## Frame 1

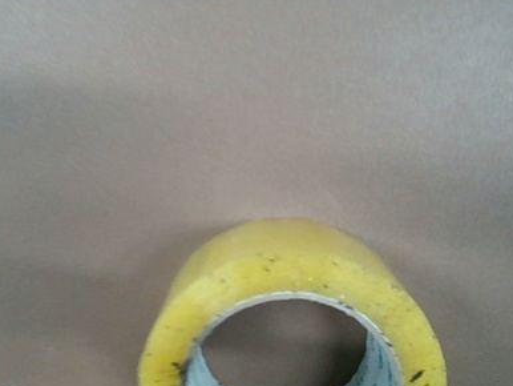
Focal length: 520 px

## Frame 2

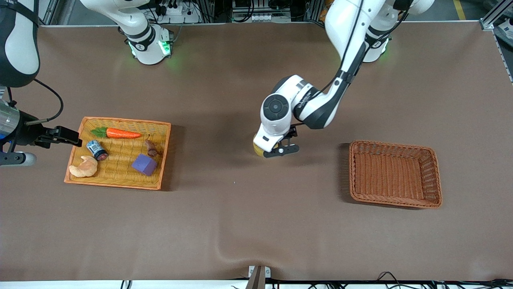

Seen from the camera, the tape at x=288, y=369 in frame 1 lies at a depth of 233 mm.
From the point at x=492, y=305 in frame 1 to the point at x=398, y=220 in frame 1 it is 56 mm.
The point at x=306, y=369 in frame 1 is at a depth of 233 mm.
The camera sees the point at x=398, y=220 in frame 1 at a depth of 220 mm.
